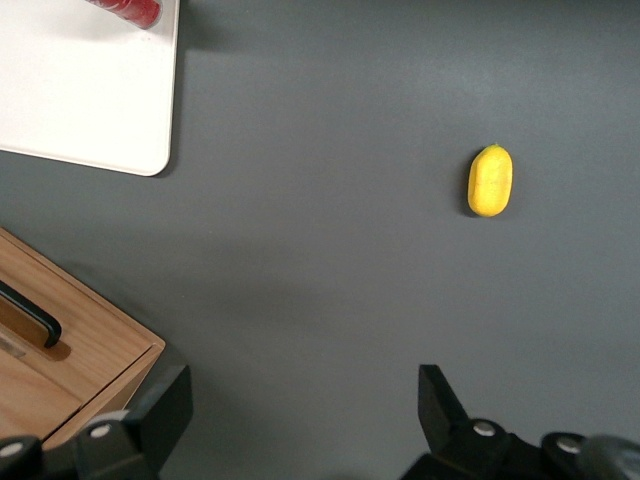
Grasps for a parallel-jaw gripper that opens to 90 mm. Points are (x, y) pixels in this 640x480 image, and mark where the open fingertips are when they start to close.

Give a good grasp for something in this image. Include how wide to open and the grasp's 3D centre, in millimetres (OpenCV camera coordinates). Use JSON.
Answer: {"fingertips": [[465, 153], [509, 204]], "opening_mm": 88, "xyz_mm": [204, -77, 480]}

